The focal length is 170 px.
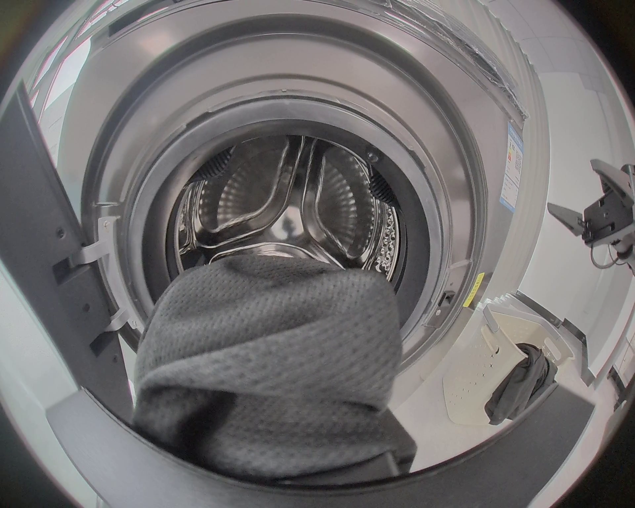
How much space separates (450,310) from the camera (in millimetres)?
193

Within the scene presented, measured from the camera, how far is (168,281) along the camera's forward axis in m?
0.156

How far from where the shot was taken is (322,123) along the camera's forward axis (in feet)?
0.323

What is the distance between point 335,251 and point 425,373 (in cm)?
34.7

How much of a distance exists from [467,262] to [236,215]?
44.9 centimetres

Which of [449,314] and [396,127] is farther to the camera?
[449,314]

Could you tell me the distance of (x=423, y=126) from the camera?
10.8 centimetres

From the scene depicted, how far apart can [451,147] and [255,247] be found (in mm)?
420

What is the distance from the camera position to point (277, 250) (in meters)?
0.431

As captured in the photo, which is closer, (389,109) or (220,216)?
(389,109)

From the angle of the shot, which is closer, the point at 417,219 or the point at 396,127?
the point at 396,127

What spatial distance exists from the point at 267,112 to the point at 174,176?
8.3 centimetres

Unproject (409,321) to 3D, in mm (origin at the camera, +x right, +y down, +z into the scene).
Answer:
(112, 82, 185)

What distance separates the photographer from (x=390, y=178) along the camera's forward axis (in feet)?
0.437

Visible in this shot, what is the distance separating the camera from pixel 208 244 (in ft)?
1.289

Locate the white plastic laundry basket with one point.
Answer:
(475, 371)

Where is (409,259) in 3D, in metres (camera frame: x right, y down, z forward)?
(0.104, 0.005, 0.181)

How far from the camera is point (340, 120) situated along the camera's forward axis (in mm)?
98
